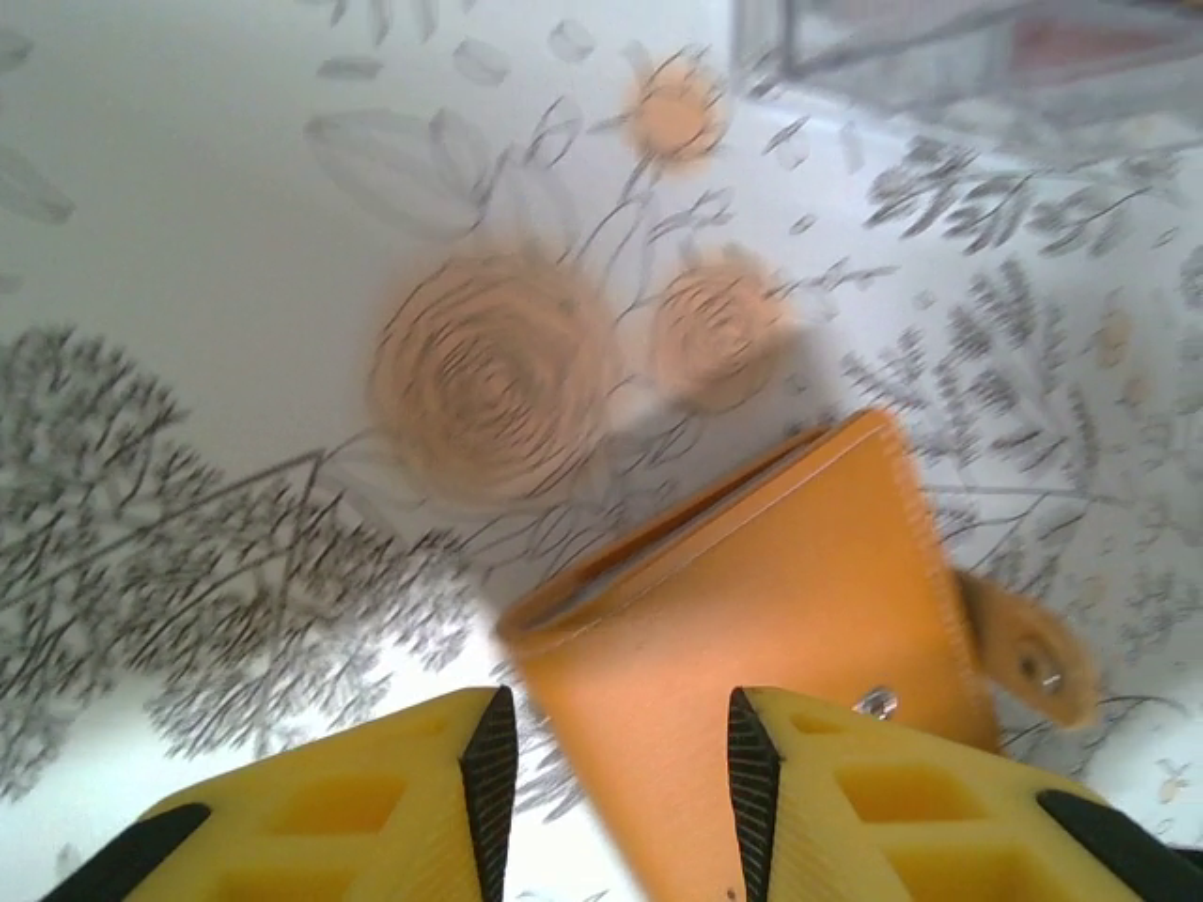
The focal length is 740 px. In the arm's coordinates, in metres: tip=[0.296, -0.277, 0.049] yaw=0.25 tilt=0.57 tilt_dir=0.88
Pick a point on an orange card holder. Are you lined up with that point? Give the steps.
Orange card holder: pixel (752, 602)
Going straight down, the gripper lands at: (564, 666)
Error right in the image: about 0.033 m
Error up in the image: about 0.006 m
Image right, in the arm's axes = (cos(yaw), sin(yaw)) = (cos(0.25), sin(0.25)) = (0.969, 0.247)
Image up, in the arm's axes = (-sin(yaw), cos(yaw)) = (-0.247, 0.969)
Move = error right * image right + error up * image up = 0.033 * (0.969, 0.247) + 0.006 * (-0.247, 0.969) = (0.030, 0.014) m
Target = tip + move = (0.296, -0.277) + (0.030, 0.014) = (0.326, -0.263) m
Length of the move = sqrt(0.030^2 + 0.014^2) = 0.033 m
Lined up (within 0.02 m)? 0.033 >= 0.02, so no
